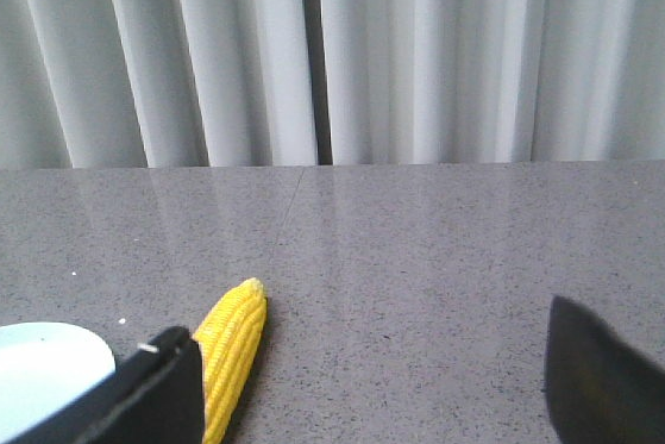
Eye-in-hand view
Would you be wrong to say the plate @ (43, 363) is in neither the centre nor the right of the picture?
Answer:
no
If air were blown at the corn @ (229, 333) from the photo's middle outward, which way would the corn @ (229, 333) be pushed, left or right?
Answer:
left
